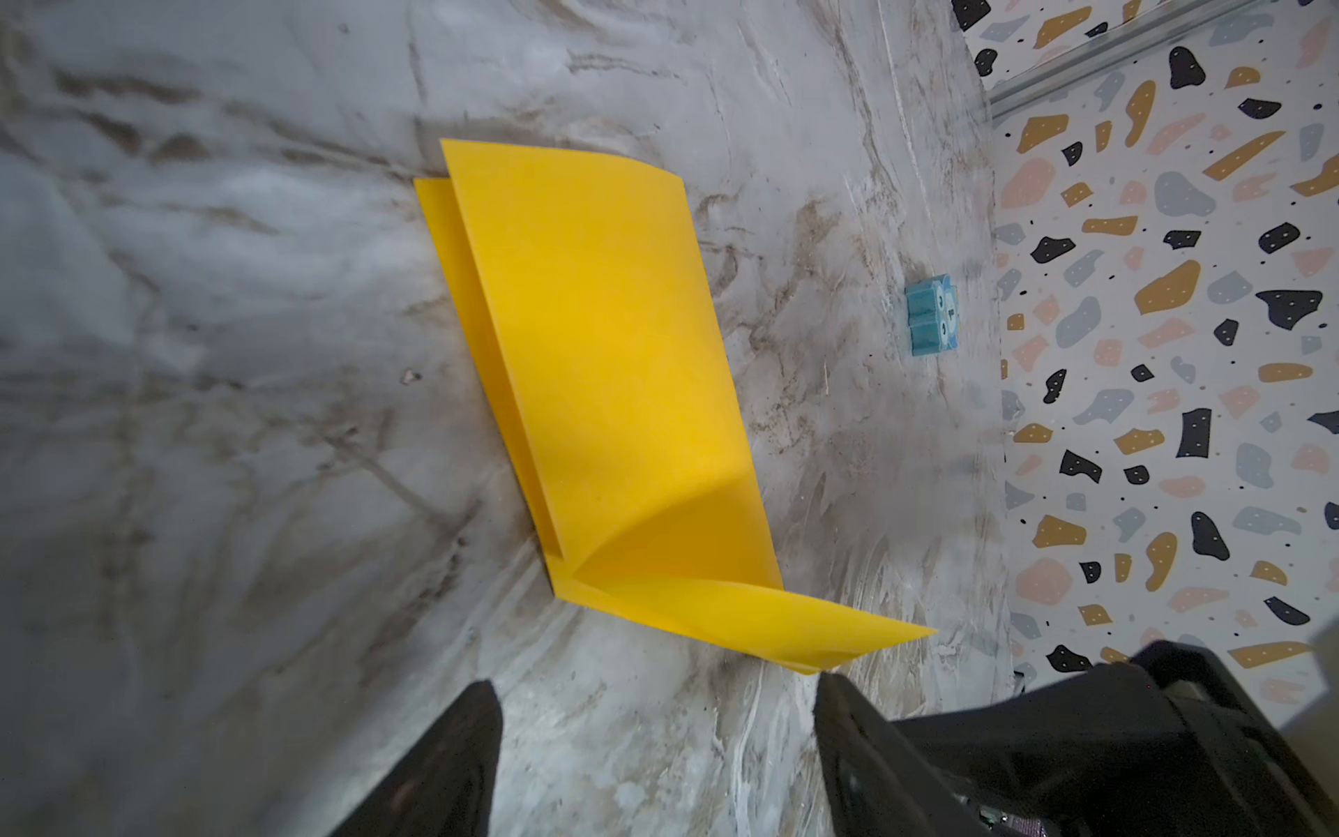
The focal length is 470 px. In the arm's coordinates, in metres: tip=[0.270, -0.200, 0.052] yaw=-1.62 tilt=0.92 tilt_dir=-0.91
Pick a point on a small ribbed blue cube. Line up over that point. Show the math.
Small ribbed blue cube: at (932, 298)
Spot straight below the gripper: (536, 656)
Offset right in the picture ≈ 0.302 m
Offset up in the picture ≈ 0.165 m
Picture right, in the arm's axes = (cos(yaw), sin(yaw)) = (cos(-1.62), sin(-1.62)) = (-0.049, -0.999)
Picture up, in the arm's axes = (-sin(yaw), cos(yaw)) = (0.999, -0.049)
Move = offset right × picture right + offset up × picture up = 0.302 × (-0.049, -0.999) + 0.165 × (0.999, -0.049) = (0.150, -0.310) m
Target = tip + move = (0.270, -0.200) + (0.150, -0.310) = (0.420, -0.510) m
Distance to move = √(0.150² + (-0.310)²) = 0.344 m
Lined up before moving (within 0.02 m)? 0.344 ≥ 0.02, so no
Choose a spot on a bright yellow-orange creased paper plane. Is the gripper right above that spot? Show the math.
Bright yellow-orange creased paper plane: at (565, 239)
Spot straight below the gripper: (536, 656)
Offset right in the picture ≈ 0.001 m
Offset up in the picture ≈ 0.104 m
Picture right, in the arm's axes = (cos(yaw), sin(yaw)) = (cos(-1.62), sin(-1.62)) = (-0.049, -0.999)
Picture up, in the arm's axes = (-sin(yaw), cos(yaw)) = (0.999, -0.049)
Move = offset right × picture right + offset up × picture up = 0.001 × (-0.049, -0.999) + 0.104 × (0.999, -0.049) = (0.104, -0.006) m
Target = tip + move = (0.270, -0.200) + (0.104, -0.006) = (0.374, -0.206) m
Distance to move = √(0.104² + (-0.006)²) = 0.104 m
Lined up (within 0.02 m)? 0.104 ≥ 0.02, so no
